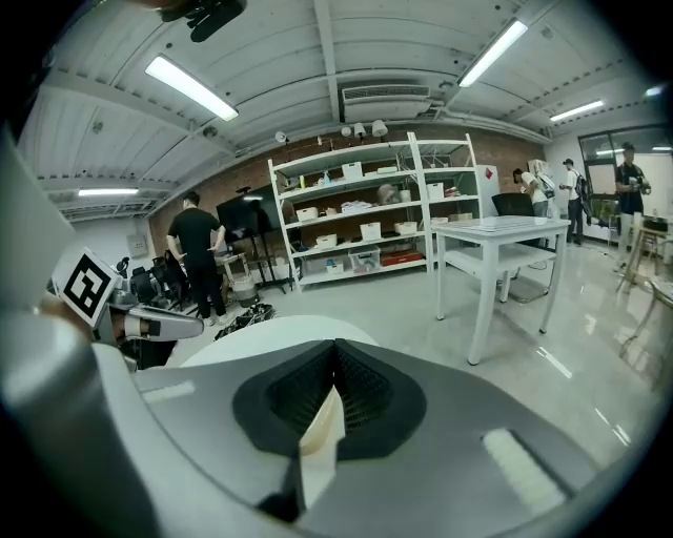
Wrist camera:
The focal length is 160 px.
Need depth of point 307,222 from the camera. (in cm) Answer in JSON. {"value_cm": 214.5}
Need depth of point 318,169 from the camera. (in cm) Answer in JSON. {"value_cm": 244.7}
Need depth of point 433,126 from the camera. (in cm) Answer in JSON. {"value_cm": 220.1}
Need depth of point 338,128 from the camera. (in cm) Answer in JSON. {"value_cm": 230.8}
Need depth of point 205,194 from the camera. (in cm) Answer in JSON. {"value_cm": 280.3}
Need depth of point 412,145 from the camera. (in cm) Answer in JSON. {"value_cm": 179.2}
